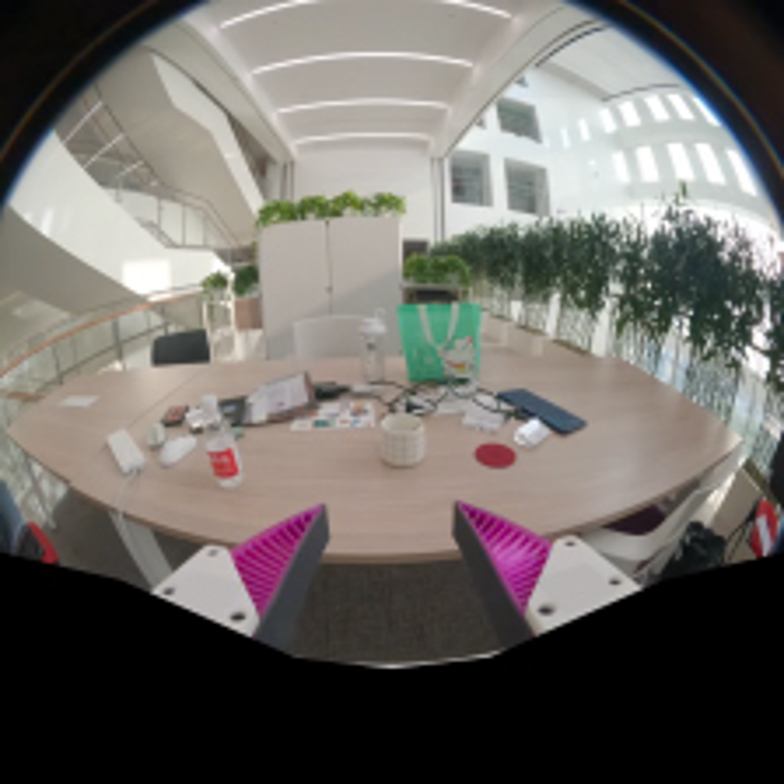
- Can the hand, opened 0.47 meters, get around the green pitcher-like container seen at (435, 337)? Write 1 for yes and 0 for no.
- 1
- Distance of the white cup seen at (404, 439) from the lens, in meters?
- Around 0.55 meters.
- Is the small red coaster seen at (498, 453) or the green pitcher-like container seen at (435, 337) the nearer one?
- Closer: the small red coaster
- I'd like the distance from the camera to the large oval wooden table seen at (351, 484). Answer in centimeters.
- Estimated at 52 centimeters.
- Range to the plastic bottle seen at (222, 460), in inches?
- 19 inches.
